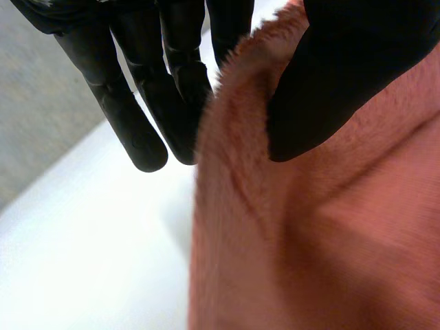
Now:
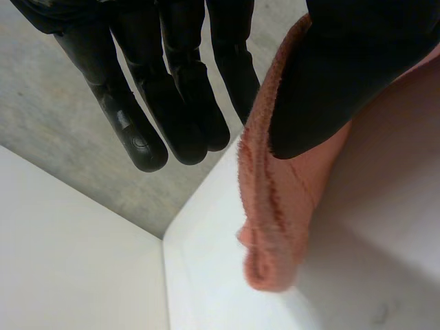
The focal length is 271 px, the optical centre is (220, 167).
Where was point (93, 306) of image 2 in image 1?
out of view
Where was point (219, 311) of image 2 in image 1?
out of view
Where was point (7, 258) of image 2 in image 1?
out of view
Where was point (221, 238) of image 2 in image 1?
[49, 235]
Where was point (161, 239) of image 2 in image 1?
out of view
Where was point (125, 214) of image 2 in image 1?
out of view
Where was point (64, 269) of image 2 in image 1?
out of view
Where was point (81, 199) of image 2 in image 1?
out of view
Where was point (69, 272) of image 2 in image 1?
out of view
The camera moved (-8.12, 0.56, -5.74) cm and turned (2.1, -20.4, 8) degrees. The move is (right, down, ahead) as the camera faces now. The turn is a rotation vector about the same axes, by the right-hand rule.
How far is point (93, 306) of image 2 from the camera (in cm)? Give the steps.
Match in image 1: out of view, so can't triangulate
Estimated depth ≈ 40.4 cm
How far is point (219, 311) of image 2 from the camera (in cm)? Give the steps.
Match in image 1: out of view, so can't triangulate
Estimated depth ≈ 37.1 cm
